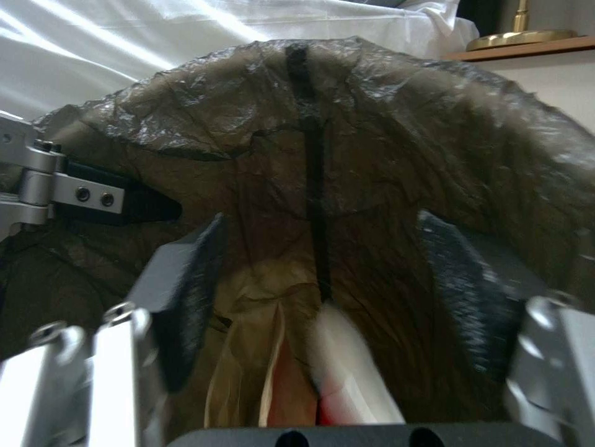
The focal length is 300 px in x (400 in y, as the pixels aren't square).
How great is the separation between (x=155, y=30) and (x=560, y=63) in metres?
0.736

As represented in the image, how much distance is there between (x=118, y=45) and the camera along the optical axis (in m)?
0.412

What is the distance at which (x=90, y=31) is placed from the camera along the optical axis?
39.1cm

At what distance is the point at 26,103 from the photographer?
1.232 feet

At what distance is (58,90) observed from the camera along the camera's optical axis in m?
0.389

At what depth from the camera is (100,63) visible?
1.330 feet

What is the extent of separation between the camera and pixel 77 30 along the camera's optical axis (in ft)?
1.258

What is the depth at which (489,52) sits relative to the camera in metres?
0.653

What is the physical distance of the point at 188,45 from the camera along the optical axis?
1.539 ft

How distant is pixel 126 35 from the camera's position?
16.43 inches

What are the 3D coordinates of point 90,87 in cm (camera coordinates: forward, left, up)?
(40.7, 28.4, 13.8)

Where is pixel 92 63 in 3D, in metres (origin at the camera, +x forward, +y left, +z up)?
(0.401, 0.276, 0.161)

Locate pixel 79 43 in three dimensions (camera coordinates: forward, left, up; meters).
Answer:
(0.387, 0.284, 0.175)
